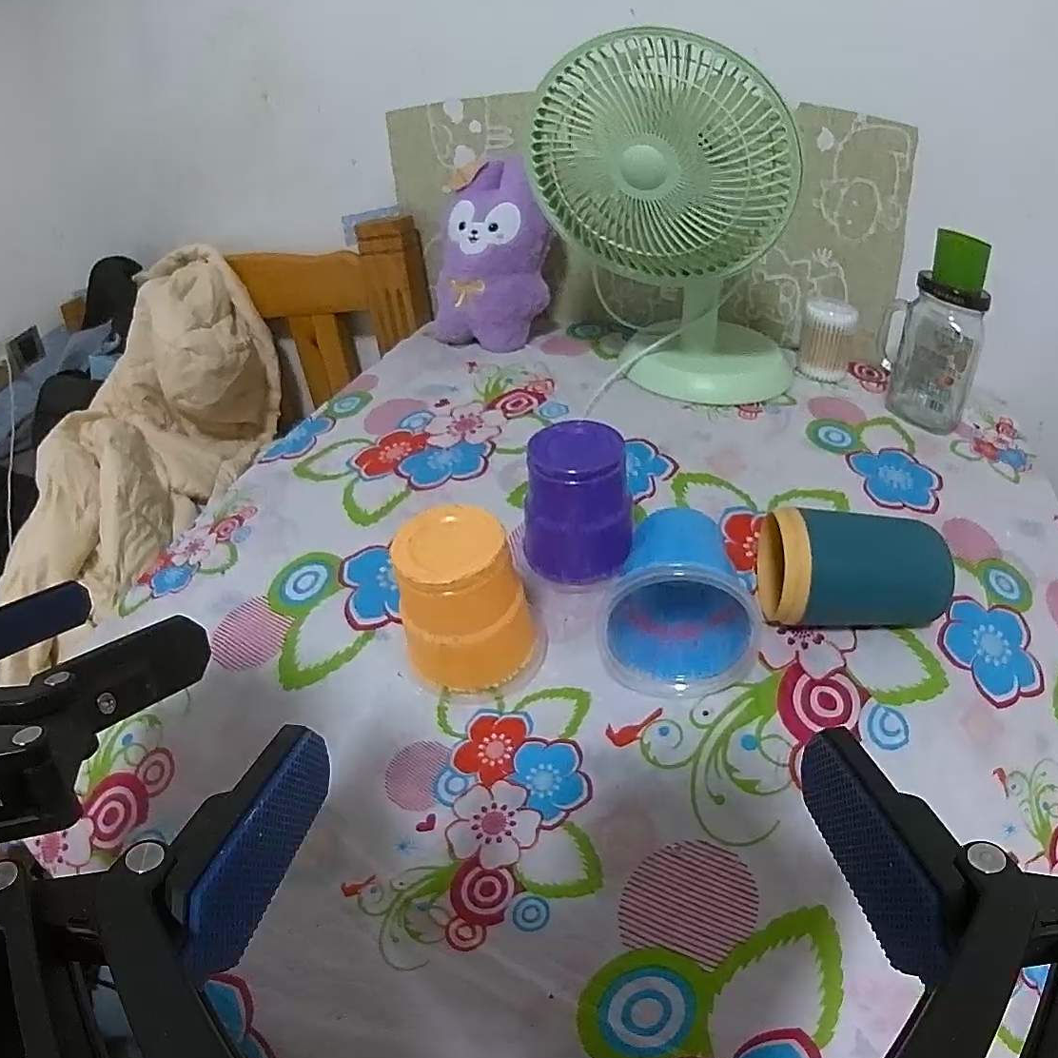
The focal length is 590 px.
| grip width for the purple cup seen at (576, 462) | 2.3 inches. |
| the orange cup seen at (470, 635) width, estimated | 2.3 inches. |
| the orange cup seen at (470, 635) to the purple cup seen at (576, 462) dist | 4.1 inches. |
| the teal canister depth from viewpoint | 10.9 inches. |
| length (the purple cup seen at (576, 462)) | 3.7 inches. |
